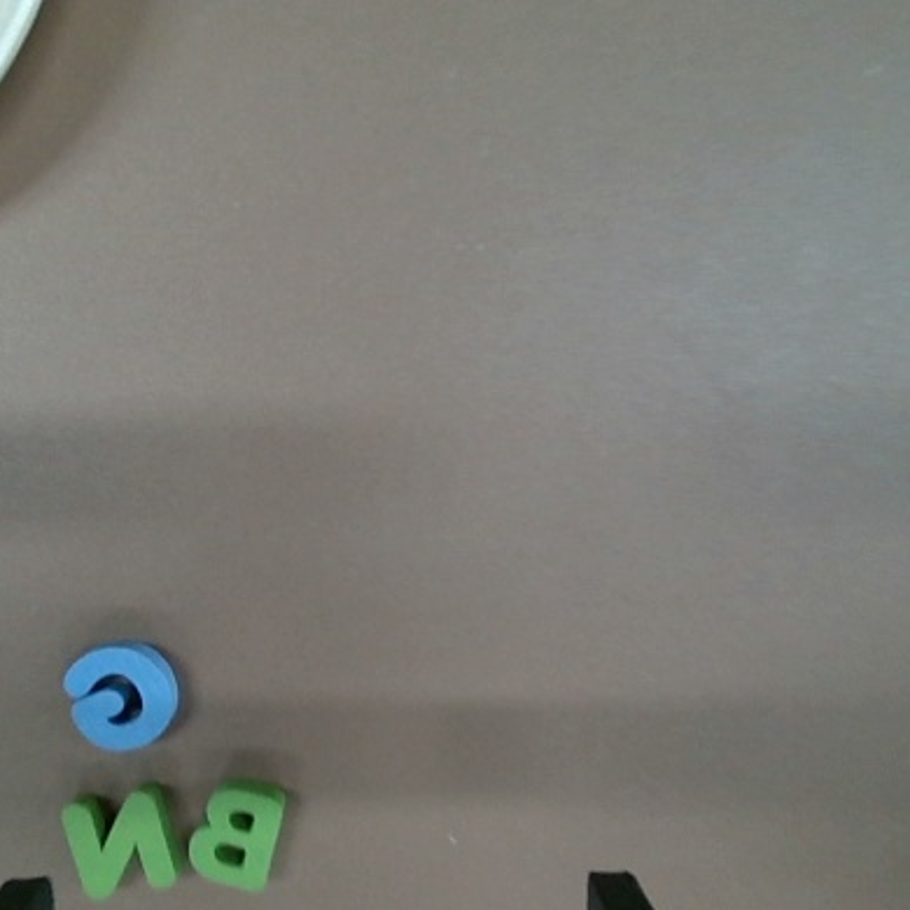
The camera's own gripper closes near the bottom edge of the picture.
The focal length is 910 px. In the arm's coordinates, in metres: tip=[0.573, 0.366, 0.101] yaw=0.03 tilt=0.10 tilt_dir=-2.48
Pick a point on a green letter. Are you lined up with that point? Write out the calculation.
Green letter: at (138, 834)
Where the gripper would land: (370, 703)
Gap right in the image ≈ -0.070 m
Gap up in the image ≈ -0.039 m
Image right, in the arm's axes = (cos(yaw), sin(yaw)) = (cos(0.03), sin(0.03)) = (1.000, 0.030)
Image up, in the arm's axes = (-sin(yaw), cos(yaw)) = (-0.030, 1.000)
Move = gap right × image right + gap up × image up = -0.070 × (1.000, 0.030) + (-0.039) × (-0.030, 1.000) = (-0.069, -0.041) m
Goal = tip + move = (0.573, 0.366) + (-0.069, -0.041) = (0.504, 0.325) m
Length of the move = √((-0.069)² + (-0.041)²) = 0.080 m
Lined up (within 0.02 m)? 0.080 ≥ 0.02, so no
